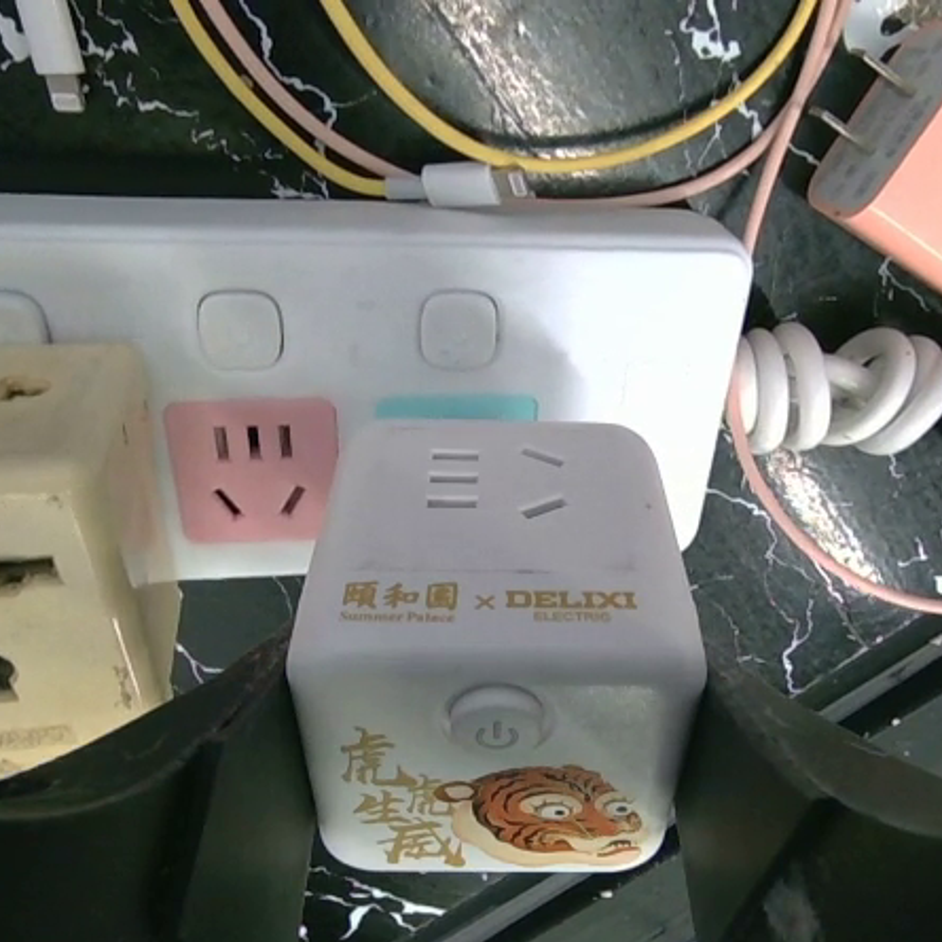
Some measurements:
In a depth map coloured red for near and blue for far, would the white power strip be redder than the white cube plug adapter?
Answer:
No.
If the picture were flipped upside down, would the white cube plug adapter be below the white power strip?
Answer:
No.
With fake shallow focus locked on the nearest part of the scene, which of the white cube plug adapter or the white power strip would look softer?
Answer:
The white power strip.
